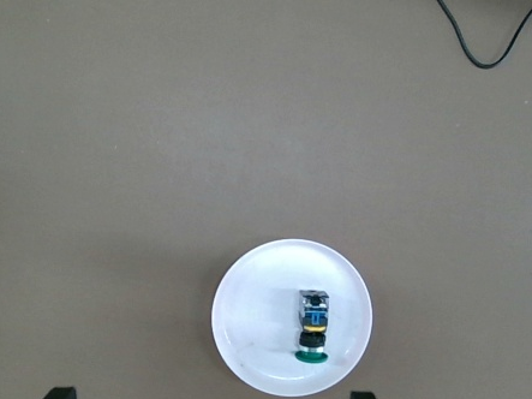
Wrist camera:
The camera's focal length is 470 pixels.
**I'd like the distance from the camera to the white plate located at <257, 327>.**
approx. 55.3 cm

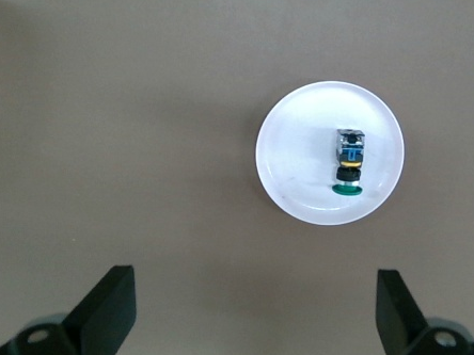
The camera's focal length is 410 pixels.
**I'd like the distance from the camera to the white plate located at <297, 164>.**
approx. 53.5 cm

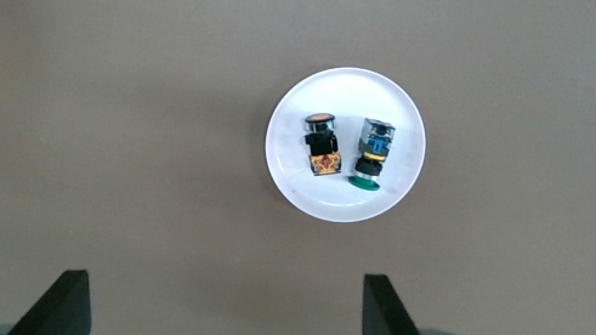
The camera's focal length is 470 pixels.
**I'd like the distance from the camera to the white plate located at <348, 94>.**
approx. 55.3 cm

